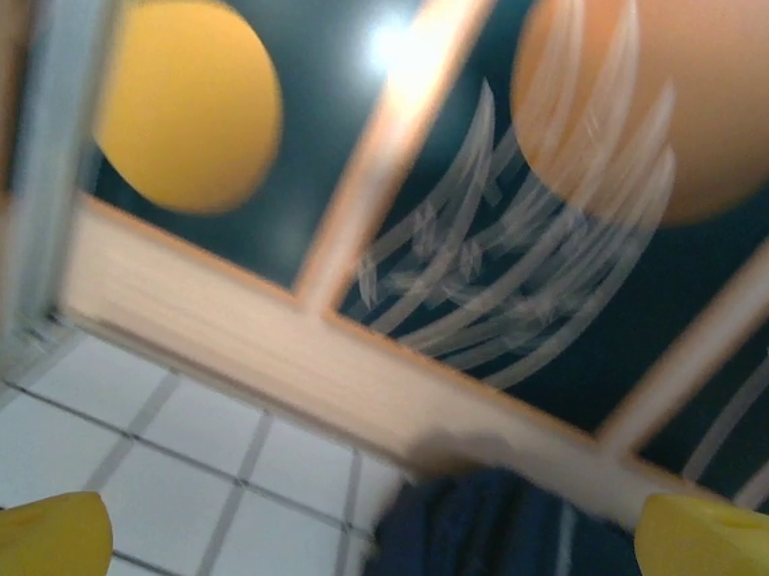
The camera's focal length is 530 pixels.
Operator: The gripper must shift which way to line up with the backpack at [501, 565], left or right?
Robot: Right.
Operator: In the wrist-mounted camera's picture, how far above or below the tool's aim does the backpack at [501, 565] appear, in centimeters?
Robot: Down: 26.9 cm.
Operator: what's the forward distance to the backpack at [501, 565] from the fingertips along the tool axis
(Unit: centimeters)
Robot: About 21.1 cm.
